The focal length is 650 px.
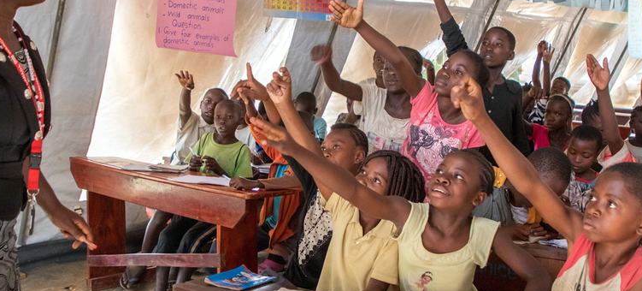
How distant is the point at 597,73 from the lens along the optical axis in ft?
10.2

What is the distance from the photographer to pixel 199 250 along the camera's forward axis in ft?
12.8

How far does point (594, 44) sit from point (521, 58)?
1.41 metres

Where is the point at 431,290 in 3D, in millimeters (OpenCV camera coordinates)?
(383, 502, 2250)

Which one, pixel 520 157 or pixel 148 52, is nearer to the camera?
pixel 520 157

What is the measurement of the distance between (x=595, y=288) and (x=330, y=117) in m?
4.52

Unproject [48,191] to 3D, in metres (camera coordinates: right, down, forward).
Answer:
(-0.73, 0.12, 1.77)

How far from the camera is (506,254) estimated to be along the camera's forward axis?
7.35 feet

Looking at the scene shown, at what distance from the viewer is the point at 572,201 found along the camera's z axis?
3.21m

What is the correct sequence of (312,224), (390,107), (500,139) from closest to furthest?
(500,139)
(312,224)
(390,107)

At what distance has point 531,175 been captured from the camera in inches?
82.7

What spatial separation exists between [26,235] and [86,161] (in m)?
0.74

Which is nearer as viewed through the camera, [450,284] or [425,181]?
[450,284]

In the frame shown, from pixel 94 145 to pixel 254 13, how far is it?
5.01ft

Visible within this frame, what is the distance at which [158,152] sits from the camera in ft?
16.9

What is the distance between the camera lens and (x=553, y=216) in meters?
2.17

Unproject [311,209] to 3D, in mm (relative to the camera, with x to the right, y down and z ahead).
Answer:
(-41, 285, 2915)

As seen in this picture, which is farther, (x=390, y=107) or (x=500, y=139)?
(x=390, y=107)

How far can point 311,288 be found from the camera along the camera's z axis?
2787mm

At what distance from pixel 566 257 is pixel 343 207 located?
865mm

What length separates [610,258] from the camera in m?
2.00

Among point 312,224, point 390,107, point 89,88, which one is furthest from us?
point 89,88

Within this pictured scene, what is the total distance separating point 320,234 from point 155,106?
2524 millimetres
